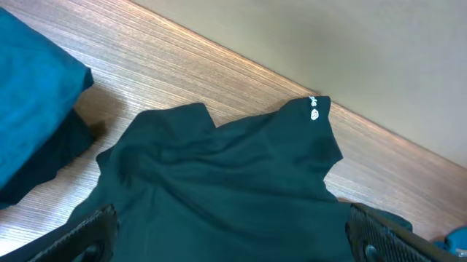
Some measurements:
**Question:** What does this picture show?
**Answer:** Dark teal cloth lies spread and creased on a wood-grain surface, with more blue-green cloth at the left edge and lower right corner, and dark gripper tips at the bottom.

**Question:** How far in front of the end effector tip, along its axis, is the fabric at (233, 196)? Answer in centimetres. No need to be exact. Spell it out.
**Answer:** twenty-one centimetres

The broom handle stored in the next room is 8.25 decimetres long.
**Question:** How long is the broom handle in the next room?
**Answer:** The broom handle is 8.25 decimetres long.

